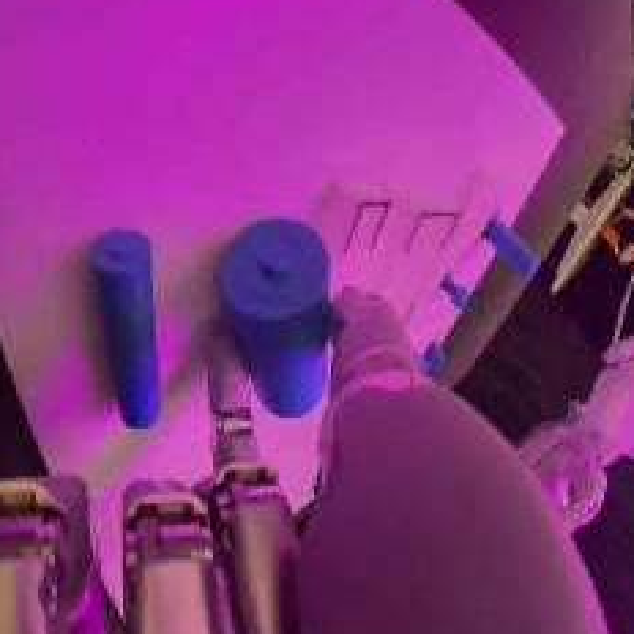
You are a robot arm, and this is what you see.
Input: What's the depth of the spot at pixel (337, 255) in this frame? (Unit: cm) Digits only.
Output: 14.3
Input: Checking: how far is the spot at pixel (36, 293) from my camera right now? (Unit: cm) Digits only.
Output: 7.6
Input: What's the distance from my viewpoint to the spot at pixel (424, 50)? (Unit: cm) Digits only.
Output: 12.8
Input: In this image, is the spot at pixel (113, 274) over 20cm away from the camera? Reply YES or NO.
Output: NO.
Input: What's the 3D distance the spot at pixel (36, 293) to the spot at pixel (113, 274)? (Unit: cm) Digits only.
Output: 2.2
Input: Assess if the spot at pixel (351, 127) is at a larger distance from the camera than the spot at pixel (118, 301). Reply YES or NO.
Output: YES.
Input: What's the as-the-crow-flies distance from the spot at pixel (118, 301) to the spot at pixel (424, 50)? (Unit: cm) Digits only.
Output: 12.5
